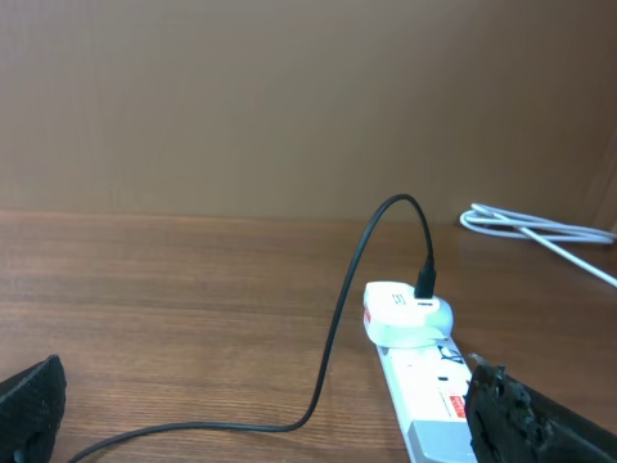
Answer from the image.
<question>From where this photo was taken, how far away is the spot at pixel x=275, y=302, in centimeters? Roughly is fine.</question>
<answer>44 centimeters</answer>
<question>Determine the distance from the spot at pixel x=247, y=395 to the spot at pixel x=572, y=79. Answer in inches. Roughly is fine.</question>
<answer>23 inches</answer>
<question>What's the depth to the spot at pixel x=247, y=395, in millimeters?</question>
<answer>326 millimeters</answer>
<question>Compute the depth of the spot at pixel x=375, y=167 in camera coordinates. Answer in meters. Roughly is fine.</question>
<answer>0.63 meters</answer>
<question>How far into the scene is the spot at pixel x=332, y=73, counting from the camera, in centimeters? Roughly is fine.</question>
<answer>56 centimeters</answer>
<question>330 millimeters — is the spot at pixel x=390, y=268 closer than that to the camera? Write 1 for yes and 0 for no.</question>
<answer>0</answer>
